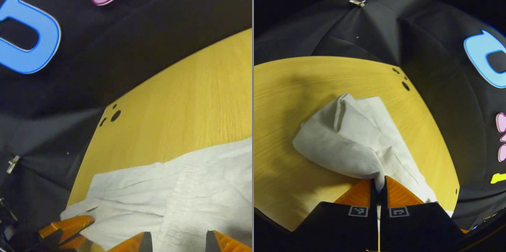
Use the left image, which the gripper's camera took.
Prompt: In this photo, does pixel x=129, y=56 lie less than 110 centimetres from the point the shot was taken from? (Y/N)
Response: Y.

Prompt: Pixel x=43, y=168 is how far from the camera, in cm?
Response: 89.0

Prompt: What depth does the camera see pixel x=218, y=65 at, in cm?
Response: 44.1

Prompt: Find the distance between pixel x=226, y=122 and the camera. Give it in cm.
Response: 31.2

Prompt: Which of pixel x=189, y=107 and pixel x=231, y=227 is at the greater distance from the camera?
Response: pixel x=189, y=107

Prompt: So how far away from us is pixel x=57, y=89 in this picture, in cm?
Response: 71.5

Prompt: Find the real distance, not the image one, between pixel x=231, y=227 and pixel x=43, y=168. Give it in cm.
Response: 89.5

